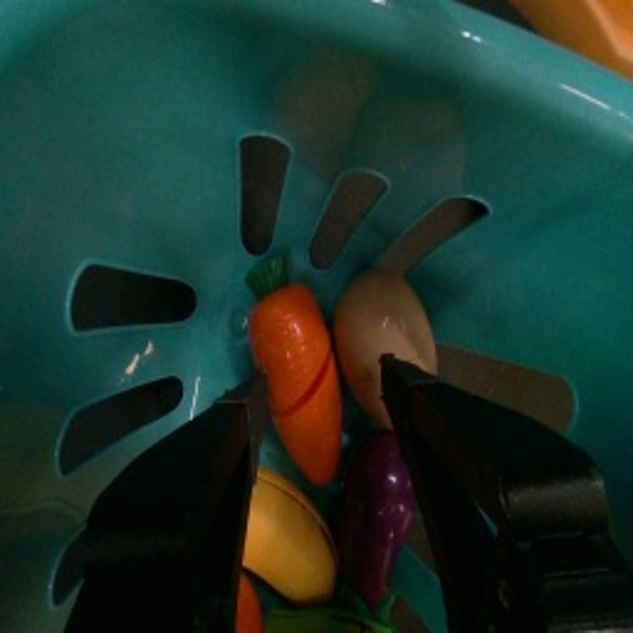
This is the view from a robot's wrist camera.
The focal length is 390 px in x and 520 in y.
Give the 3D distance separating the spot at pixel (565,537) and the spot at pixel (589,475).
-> 1.0 cm
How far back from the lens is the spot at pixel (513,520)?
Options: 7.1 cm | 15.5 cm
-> 7.1 cm
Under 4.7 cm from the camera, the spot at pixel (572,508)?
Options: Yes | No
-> No
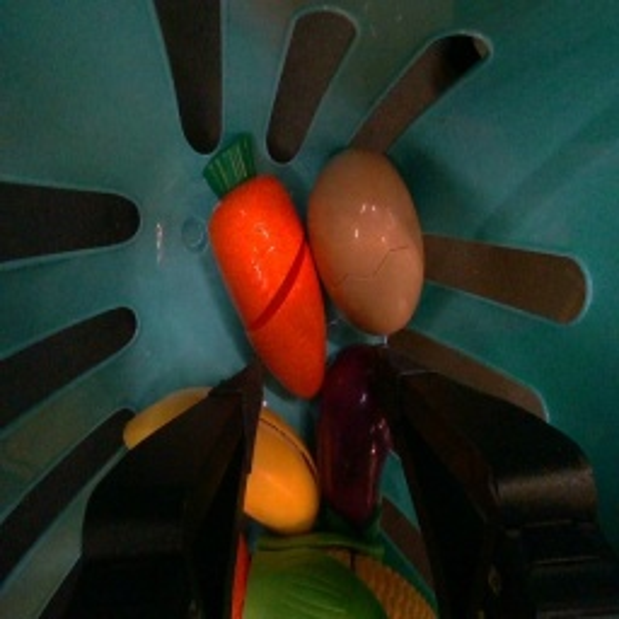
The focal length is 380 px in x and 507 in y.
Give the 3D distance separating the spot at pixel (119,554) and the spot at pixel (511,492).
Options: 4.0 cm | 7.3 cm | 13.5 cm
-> 7.3 cm
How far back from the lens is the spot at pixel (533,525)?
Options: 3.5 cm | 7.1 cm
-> 7.1 cm
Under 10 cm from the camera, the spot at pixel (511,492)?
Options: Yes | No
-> Yes
